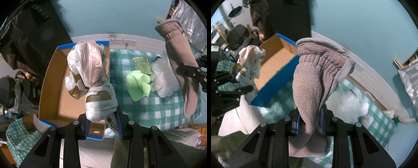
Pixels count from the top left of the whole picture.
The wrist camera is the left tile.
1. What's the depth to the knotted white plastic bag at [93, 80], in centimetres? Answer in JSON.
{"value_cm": 8.6}
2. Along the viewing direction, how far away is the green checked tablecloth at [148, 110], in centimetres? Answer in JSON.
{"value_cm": 26.7}
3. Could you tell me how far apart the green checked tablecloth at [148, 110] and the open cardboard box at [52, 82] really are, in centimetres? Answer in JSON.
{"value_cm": 39.7}
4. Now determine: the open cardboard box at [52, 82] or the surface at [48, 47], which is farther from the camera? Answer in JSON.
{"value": "surface at [48, 47]"}
